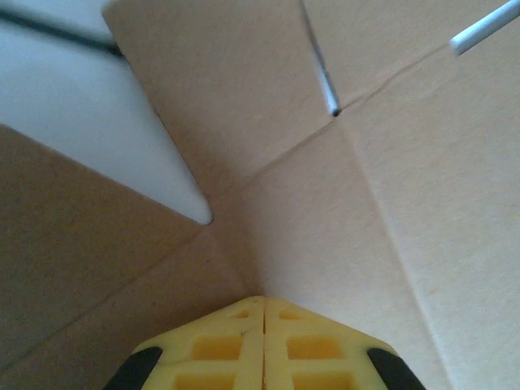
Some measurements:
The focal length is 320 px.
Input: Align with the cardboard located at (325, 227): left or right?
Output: Right
